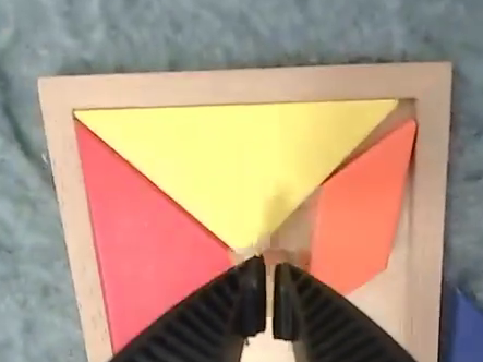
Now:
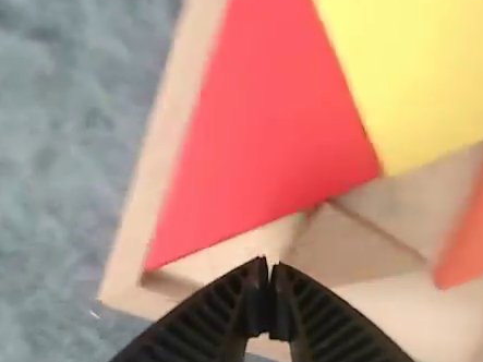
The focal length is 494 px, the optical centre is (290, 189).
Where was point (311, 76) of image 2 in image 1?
[165, 209]
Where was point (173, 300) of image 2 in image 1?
out of view
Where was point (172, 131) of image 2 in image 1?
[95, 281]
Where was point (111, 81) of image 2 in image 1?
[46, 261]
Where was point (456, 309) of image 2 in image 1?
hidden
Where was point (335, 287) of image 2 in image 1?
[267, 342]
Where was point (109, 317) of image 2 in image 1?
out of view
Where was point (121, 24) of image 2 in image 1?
[35, 223]
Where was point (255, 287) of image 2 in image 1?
on the gripper
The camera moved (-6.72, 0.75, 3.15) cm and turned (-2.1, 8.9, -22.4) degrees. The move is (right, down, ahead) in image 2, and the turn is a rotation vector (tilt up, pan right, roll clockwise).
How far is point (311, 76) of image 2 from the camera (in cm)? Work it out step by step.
In image 1: (165, 209)
Lens distortion: small
With the camera's turn undone = (165, 209) rotated by (2.1, -8.9, 22.4) degrees = (87, 125)
Disparity in x = 87 - 311 = -224 px
Pixels from centre = 87 - 290 = -203 px
Depth = (focal length × move right - pixels from centre × move ahead) / disparity = (494 × (-6.72) - (-203) × 3.15) / (-224) = (-3319.68 - (-639.45)) / (-224) = -2680.23 / (-224) = 12.0 cm
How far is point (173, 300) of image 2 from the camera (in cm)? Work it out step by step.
In image 1: out of view, so can't triangulate
Estimated depth ≈ 13.9 cm
